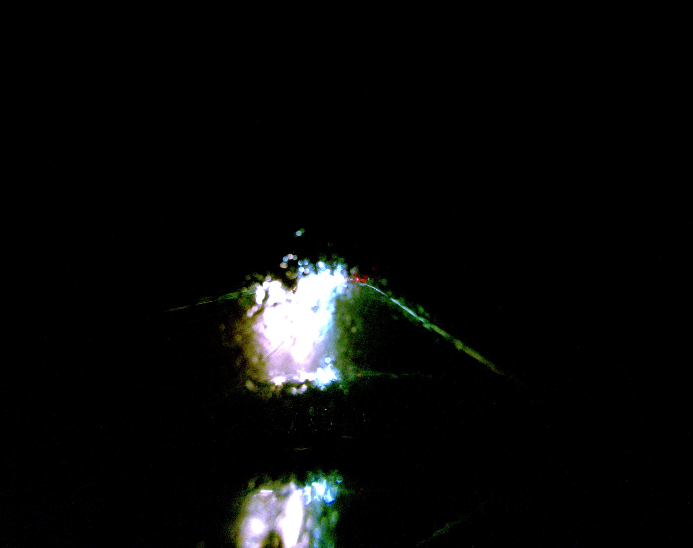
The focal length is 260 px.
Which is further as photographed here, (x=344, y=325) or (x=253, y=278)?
(x=253, y=278)

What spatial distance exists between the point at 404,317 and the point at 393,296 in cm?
617

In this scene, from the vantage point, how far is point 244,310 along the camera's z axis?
39.4ft

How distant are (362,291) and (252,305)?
42.3 feet

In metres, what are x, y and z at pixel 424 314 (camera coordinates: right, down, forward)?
(2.44, 1.38, 8.67)

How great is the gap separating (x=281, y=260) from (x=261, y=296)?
25454 mm

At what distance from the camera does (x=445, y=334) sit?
634 centimetres

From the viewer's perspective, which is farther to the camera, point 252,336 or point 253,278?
point 253,278

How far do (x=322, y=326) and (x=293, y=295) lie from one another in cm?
709

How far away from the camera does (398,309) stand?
1091cm

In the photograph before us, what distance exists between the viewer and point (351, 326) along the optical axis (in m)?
7.48

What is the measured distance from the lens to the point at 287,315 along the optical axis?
46.5ft

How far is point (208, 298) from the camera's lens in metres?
10.4

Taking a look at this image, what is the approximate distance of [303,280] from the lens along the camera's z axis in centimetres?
1445

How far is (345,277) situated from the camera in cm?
2517

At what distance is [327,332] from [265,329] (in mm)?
1981

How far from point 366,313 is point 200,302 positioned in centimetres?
646

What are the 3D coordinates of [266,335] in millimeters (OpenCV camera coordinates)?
(-2189, 1611, 6720)

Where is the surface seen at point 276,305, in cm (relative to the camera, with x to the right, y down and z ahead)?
(-400, 178, 1395)

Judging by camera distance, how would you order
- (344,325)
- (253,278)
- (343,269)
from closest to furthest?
(344,325) < (253,278) < (343,269)

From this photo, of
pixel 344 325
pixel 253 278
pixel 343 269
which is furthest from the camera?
pixel 343 269

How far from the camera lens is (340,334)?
268 inches
